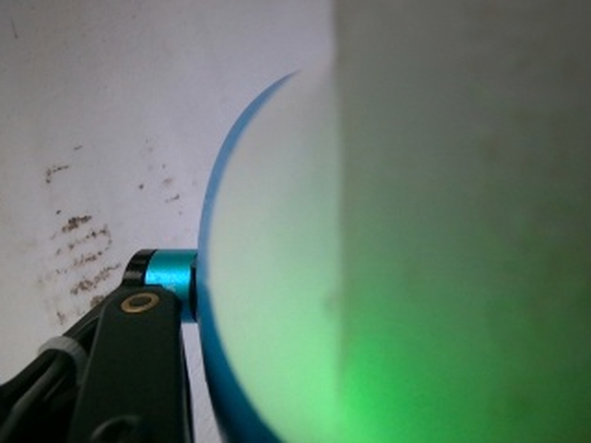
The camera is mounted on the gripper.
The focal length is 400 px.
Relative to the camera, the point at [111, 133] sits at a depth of 9.4 inches.
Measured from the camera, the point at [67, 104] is 9.6 inches away.
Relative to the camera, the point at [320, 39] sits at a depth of 9.5 inches.
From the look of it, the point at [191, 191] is 9.0 inches from the camera.
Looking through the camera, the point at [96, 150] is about 9.3 inches away.
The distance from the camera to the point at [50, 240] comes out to 9.0 inches.
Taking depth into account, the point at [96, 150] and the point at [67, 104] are 1.4 inches apart.
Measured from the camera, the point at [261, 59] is 9.5 inches away.
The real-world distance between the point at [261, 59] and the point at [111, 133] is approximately 3.8 inches.
